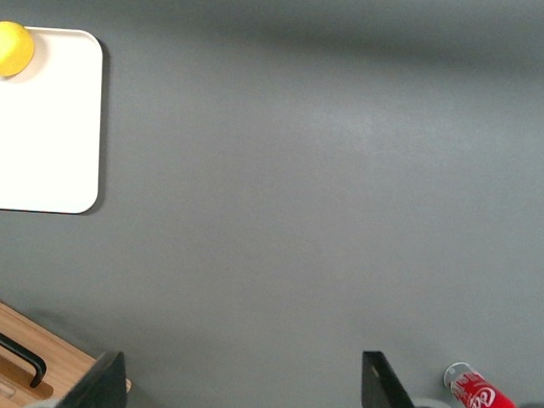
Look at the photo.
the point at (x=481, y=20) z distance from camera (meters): 0.608
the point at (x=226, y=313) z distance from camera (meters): 0.602
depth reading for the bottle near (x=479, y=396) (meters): 0.544
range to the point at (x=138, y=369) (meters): 0.597
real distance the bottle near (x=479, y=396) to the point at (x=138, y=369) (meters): 0.493
